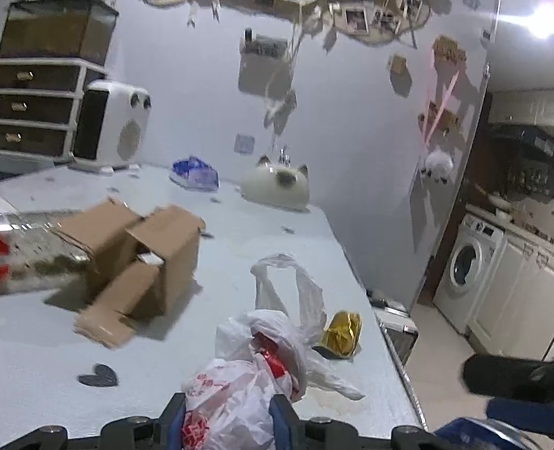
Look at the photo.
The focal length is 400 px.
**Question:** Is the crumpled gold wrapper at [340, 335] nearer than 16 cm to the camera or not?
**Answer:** No.

